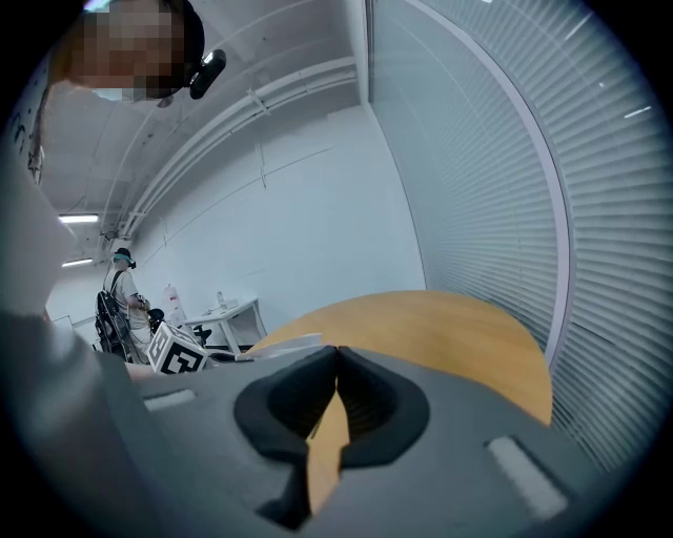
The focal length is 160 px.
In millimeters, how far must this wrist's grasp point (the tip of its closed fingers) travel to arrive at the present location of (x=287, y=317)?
2003

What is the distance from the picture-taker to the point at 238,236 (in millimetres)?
1873

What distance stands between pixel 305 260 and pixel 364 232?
0.718 meters

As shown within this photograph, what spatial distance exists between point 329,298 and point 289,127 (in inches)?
87.82

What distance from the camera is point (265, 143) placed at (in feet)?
5.480

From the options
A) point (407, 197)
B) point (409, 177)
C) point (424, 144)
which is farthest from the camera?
point (407, 197)

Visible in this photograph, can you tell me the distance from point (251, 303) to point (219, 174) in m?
1.929

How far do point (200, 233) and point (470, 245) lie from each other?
308.9cm

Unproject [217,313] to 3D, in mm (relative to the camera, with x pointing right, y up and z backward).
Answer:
(-1398, -540, -1553)

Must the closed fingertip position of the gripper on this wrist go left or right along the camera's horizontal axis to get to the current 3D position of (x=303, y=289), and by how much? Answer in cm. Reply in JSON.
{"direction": "left", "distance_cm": 39.0}

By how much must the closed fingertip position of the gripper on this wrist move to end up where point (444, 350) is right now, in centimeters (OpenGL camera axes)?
(29.1, -16.8, -24.0)

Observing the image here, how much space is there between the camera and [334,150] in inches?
61.32

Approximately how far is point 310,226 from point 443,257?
1.324m

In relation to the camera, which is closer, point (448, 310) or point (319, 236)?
point (448, 310)

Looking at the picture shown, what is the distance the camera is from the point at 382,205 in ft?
5.109

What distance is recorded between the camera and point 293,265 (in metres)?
1.804

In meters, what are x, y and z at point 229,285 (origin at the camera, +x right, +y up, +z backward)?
(-1.524, -0.255, -1.996)

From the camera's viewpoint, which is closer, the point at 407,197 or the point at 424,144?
the point at 424,144

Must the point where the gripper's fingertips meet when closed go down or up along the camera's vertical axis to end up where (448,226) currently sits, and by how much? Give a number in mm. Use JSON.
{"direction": "up", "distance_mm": 277}

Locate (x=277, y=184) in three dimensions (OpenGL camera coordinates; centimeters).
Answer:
(-72.1, 99.7, -171.1)

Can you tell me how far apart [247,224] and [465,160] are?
215.0 cm

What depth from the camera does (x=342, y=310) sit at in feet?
2.788

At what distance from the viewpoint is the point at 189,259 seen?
2.087 metres

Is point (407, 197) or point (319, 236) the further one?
point (319, 236)

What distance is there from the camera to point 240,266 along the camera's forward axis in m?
1.925

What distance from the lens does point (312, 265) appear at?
69.60 inches

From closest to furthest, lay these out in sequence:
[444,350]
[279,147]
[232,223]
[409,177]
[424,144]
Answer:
[444,350]
[424,144]
[409,177]
[279,147]
[232,223]
